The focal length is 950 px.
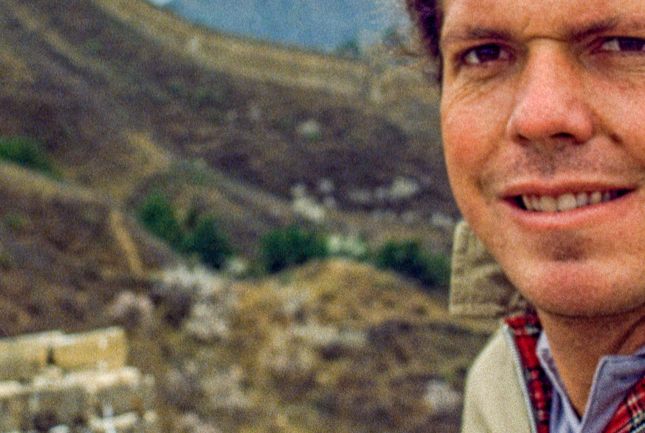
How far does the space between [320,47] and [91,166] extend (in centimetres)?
1296

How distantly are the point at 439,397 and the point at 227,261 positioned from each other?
5.82 metres

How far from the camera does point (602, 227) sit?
151cm

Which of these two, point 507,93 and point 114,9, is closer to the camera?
point 507,93

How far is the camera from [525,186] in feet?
5.10

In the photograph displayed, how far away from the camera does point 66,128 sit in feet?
81.9

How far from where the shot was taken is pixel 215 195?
2383 centimetres

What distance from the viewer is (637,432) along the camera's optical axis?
4.82ft

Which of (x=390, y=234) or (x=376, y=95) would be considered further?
(x=376, y=95)

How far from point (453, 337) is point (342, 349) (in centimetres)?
232

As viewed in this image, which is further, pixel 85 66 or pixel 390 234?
pixel 85 66

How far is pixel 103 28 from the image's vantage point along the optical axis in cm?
3315

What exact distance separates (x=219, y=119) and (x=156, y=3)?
26.4 feet

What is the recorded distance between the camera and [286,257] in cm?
1865

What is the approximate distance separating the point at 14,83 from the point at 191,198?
21.0 ft

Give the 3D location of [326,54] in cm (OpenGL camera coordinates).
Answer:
(14, 572, -3326)

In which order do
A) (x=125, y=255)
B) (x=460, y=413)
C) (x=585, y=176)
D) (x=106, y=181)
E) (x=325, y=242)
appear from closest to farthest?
1. (x=585, y=176)
2. (x=460, y=413)
3. (x=125, y=255)
4. (x=325, y=242)
5. (x=106, y=181)

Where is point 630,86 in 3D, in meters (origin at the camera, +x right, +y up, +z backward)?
(0.48, 0.20, -1.47)

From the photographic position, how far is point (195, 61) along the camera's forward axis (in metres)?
33.0

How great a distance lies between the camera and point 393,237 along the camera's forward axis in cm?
2356

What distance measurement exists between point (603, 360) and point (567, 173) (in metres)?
0.33

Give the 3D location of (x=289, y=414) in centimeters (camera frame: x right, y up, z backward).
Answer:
(-40, -250, -1254)

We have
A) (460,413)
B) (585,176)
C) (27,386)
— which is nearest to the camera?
(585,176)
